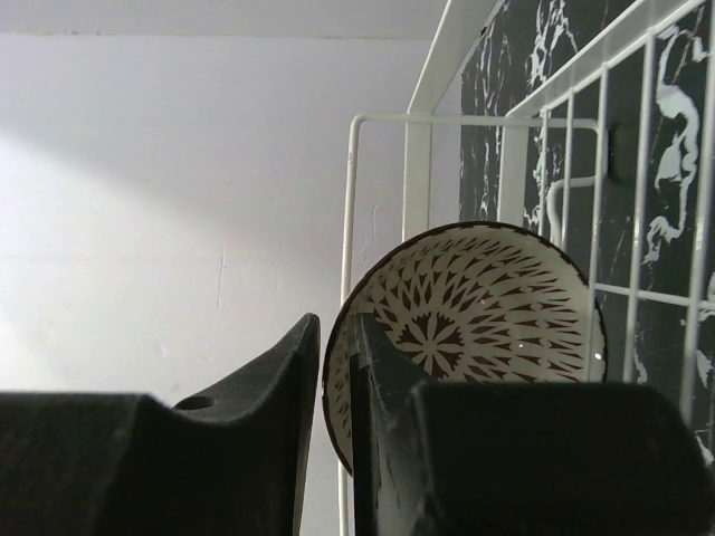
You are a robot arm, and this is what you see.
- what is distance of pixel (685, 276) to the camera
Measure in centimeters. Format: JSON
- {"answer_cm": 17.8}
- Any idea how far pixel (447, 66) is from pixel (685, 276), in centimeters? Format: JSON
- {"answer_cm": 12.9}
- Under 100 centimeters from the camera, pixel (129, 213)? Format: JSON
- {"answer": true}
